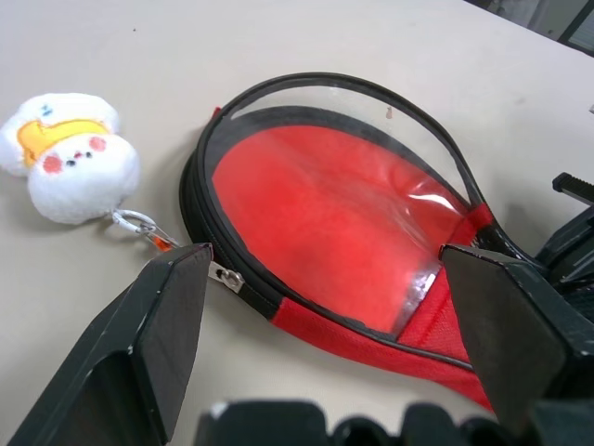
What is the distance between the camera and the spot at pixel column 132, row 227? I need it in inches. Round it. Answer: 7
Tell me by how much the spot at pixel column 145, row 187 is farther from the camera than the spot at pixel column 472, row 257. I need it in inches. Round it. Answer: 4
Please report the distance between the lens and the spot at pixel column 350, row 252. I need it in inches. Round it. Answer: 7
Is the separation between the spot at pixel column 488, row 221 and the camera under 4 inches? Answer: No
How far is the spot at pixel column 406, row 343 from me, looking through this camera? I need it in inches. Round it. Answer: 6
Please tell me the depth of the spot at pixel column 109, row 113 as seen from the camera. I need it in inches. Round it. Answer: 7
